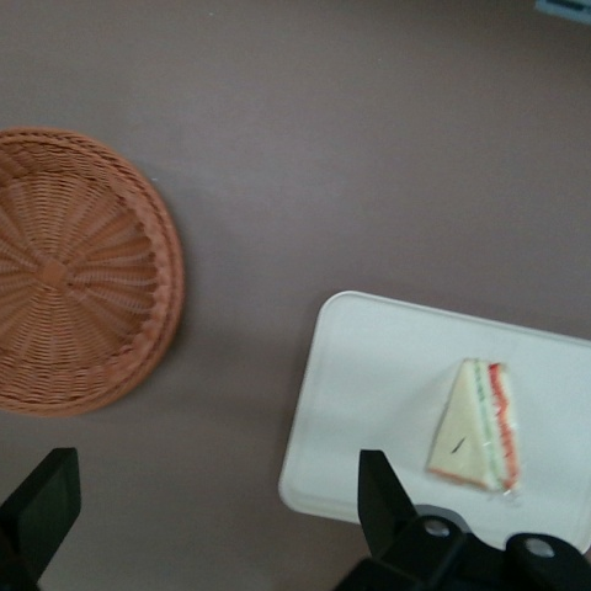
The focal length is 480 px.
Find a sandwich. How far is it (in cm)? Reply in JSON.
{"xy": [477, 424], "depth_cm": 49.6}
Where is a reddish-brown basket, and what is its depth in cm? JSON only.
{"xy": [40, 264], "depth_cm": 51.9}
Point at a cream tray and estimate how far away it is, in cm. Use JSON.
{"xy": [378, 383], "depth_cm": 54.6}
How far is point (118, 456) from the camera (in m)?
0.560
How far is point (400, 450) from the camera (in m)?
0.556
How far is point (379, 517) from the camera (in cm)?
12.1
